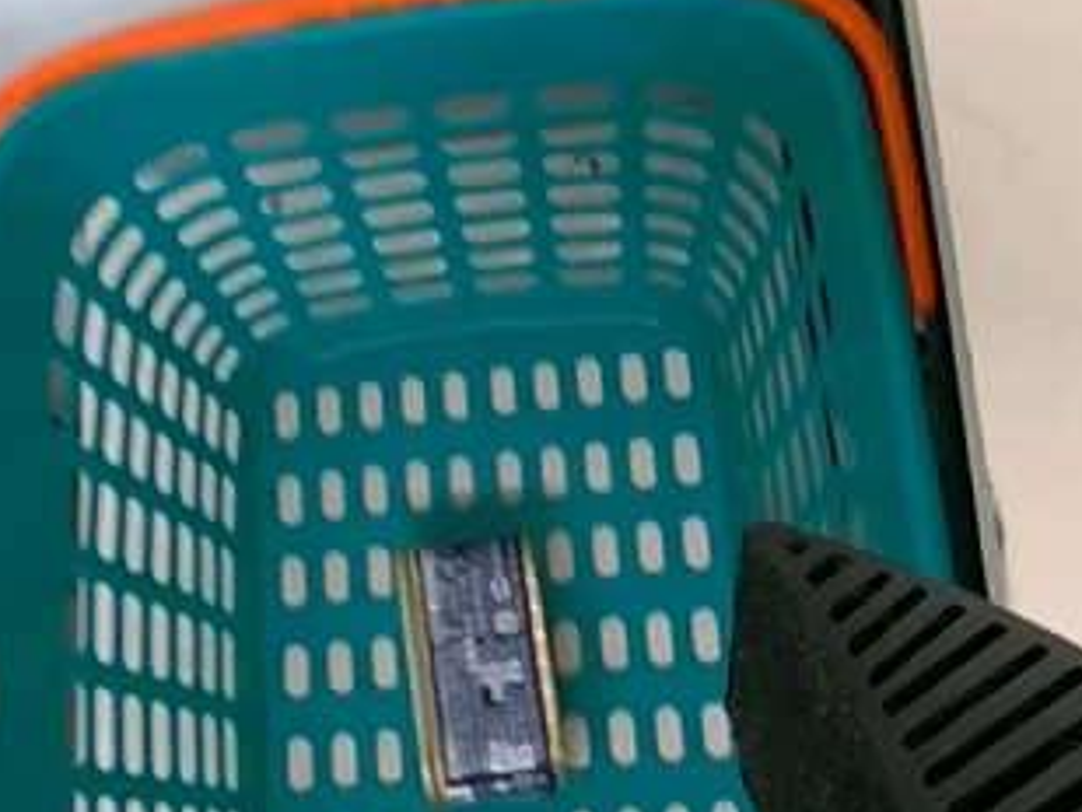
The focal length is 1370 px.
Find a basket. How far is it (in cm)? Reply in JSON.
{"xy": [22, 792], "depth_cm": 38.2}
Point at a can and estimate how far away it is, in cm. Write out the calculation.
Position in the image: (484, 670)
Opposite edges: (465, 542), (496, 796)
Apparent size = √((496 − 465)² + (796 − 542)²) = 256 px
Real size ≈ 9.2 cm
Distance from the camera = focal length × real size ÷ apparent size = 1370 × 9.2 ÷ 256 = 49.2 cm
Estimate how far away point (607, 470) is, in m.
0.56
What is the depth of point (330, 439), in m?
0.58
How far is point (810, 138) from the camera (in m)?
0.39
